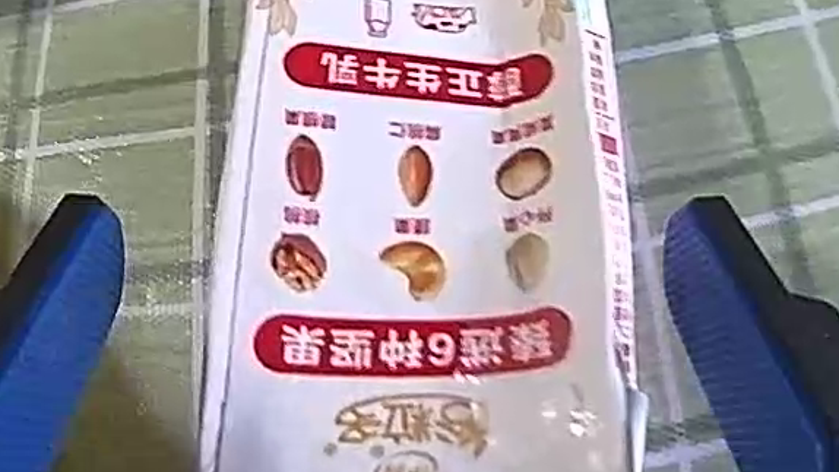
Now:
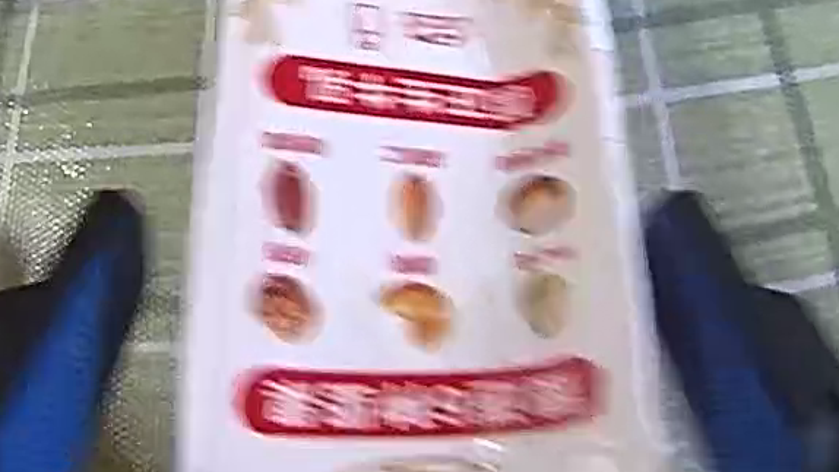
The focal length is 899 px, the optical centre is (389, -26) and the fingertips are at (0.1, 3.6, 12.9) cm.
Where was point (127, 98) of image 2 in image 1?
[132, 92]
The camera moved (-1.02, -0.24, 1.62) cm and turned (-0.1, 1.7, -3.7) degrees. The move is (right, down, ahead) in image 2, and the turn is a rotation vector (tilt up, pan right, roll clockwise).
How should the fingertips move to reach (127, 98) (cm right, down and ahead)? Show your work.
Match in image 1: (132, 92)
Lens distortion: small
Corrected for the turn = (132, 92) rotated by (0.1, -1.7, 3.7) degrees = (96, 74)
Disparity in x = 96 - 127 = -31 px
Pixels from centre = 96 - 389 = -293 px
Depth = (focal length * move right - pixels from centre * move ahead) / disparity = (899 * (-1.02) - (-293) * 1.62) / (-31) = (-916.98 - (-474.66)) / (-31) = -442.32 / (-31) = 14.3 cm
Right of the camera = (x - centre x) * depth / focal length = (127 - 389) * 14.3 / 899 = -4.2 cm
Down from the camera = (y - centre y) * depth / focal length = (98 - (-26)) * 14.3 / 899 = 2.0 cm
Offset = (right, down, depth) - fingertips = (-4.2, 2.0, 14.3) - (0.1, 3.6, 12.9) = (-4.3, -1.6, 1.4) cm
Between the fingers? no
